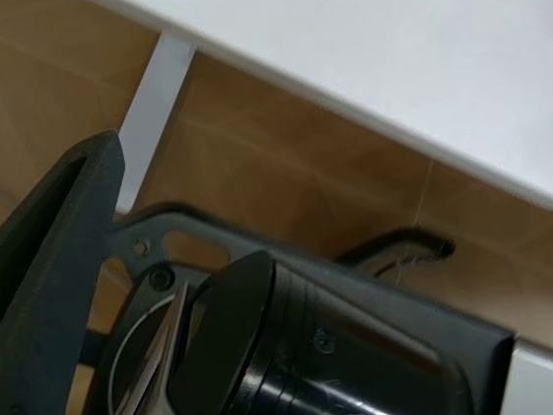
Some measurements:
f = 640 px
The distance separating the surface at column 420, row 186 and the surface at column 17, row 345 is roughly 1121 mm.
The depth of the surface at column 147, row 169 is 1023 mm.
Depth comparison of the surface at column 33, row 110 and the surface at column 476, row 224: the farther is the surface at column 476, row 224.
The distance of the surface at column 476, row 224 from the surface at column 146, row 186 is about 606 mm.
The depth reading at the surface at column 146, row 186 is 1025 mm.
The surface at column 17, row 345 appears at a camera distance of 77 mm.
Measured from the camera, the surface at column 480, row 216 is 1182 mm away.
